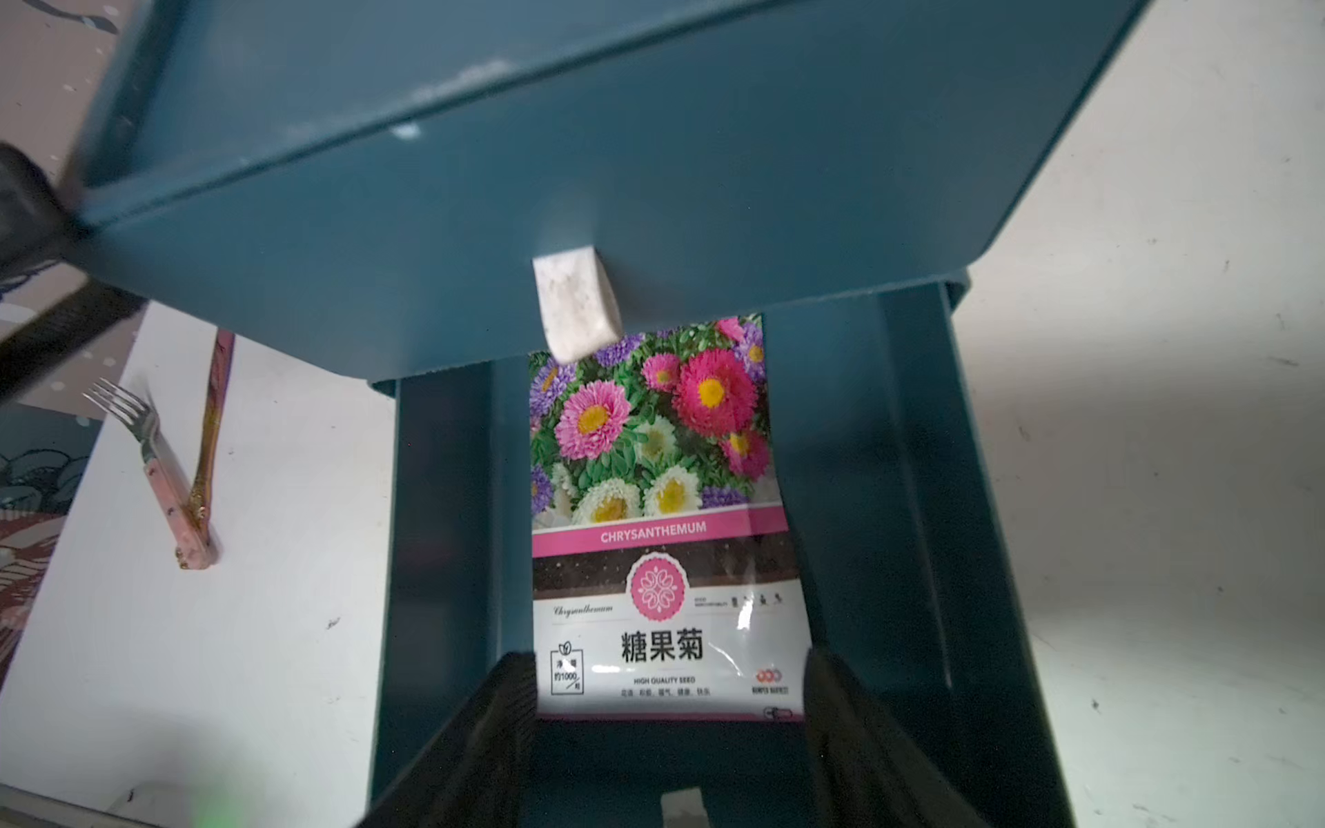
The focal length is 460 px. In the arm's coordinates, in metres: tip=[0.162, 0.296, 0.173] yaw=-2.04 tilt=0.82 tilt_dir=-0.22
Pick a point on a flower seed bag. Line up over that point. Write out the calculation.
Flower seed bag: pixel (661, 517)
Going straight down, the gripper lands at: (721, 634)
Error right in the picture ≈ -0.021 m
Error up in the picture ≈ 0.039 m
Picture right, in the arm's axes = (cos(yaw), sin(yaw)) = (cos(-2.04), sin(-2.04)) = (-0.452, -0.892)
Picture up, in the arm's axes = (-sin(yaw), cos(yaw)) = (0.892, -0.452)
Move = error right × picture right + error up × picture up = -0.021 × (-0.452, -0.892) + 0.039 × (0.892, -0.452) = (0.044, 0.001) m
New position = tip + move = (0.162, 0.296) + (0.044, 0.001) = (0.206, 0.297) m
Distance to move = √(0.044² + 0.001²) = 0.044 m
Lined up before moving (within 0.02 m)? 0.044 ≥ 0.02, so no
